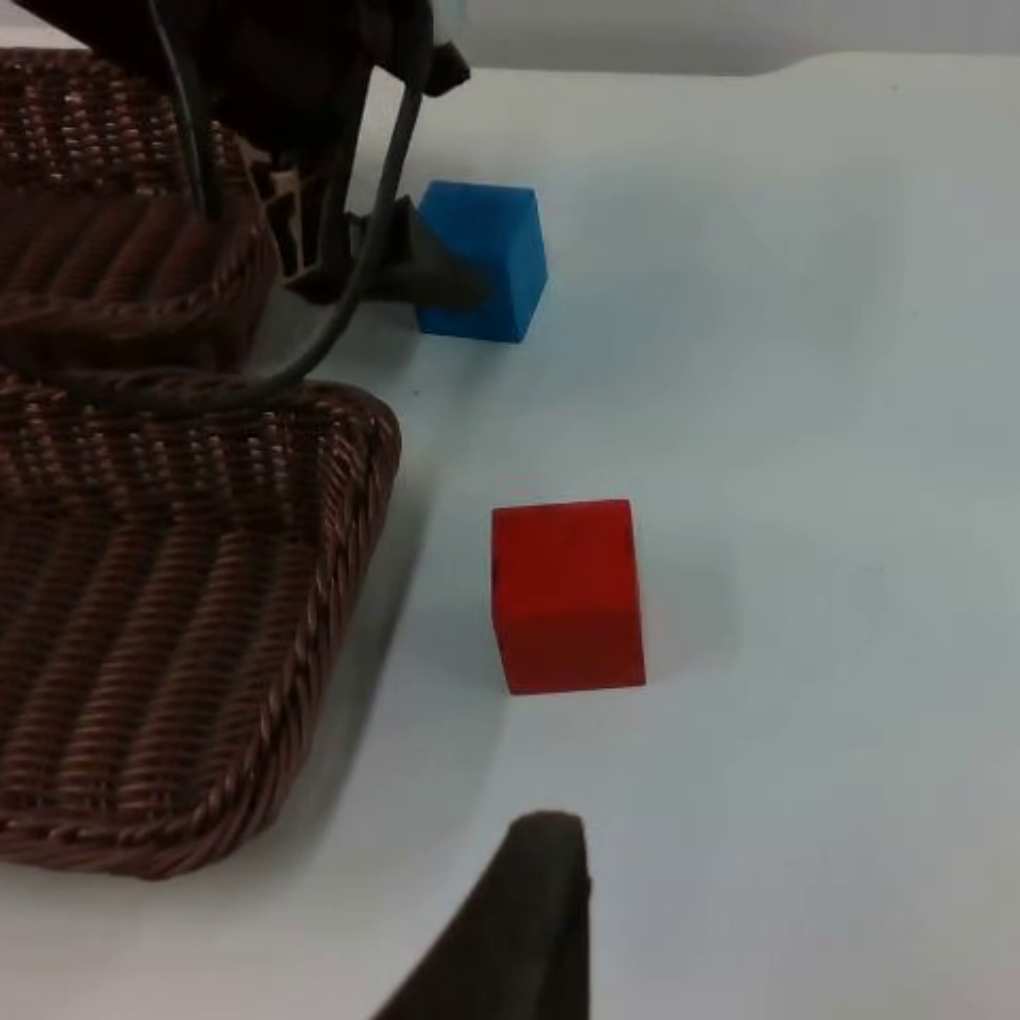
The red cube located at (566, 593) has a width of 0.05 m.
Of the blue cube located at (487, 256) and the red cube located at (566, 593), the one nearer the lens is the red cube.
